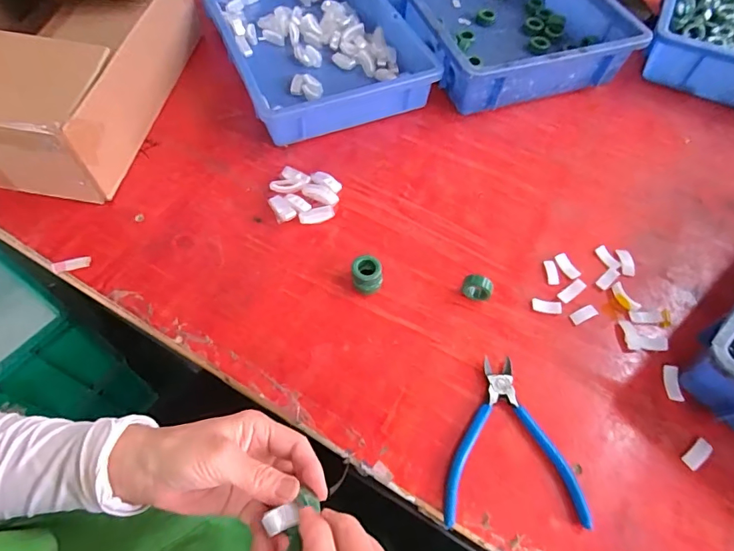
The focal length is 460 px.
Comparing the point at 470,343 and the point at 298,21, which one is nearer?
the point at 470,343

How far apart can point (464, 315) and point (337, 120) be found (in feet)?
0.972

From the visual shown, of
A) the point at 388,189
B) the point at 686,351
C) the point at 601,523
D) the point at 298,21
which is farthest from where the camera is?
the point at 298,21

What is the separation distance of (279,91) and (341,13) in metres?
0.172

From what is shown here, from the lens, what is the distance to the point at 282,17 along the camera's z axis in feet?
2.272

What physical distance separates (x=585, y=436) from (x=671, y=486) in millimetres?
76

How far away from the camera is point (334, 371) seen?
0.436 meters

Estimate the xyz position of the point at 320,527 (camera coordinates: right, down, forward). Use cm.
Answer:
(-2.8, 14.9, 27.1)

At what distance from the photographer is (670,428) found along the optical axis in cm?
42.4

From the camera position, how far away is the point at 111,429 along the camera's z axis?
0.326 metres

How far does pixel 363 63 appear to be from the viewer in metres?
0.663

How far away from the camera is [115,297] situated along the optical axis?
469mm

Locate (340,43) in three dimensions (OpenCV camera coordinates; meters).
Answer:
(-0.039, -0.340, 0.670)

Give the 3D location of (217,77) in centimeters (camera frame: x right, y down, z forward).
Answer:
(-21.4, -28.3, 65.6)

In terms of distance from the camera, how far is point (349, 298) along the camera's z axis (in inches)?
18.80

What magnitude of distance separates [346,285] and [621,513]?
0.319 meters

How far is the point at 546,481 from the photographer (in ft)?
1.302

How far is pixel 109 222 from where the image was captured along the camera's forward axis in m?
0.513

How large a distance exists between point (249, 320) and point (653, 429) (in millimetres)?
397

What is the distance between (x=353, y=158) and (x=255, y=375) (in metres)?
0.298

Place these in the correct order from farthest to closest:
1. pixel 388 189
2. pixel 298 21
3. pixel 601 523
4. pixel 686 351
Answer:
pixel 298 21, pixel 388 189, pixel 686 351, pixel 601 523

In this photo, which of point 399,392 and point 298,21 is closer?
point 399,392

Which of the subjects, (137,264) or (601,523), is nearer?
(601,523)
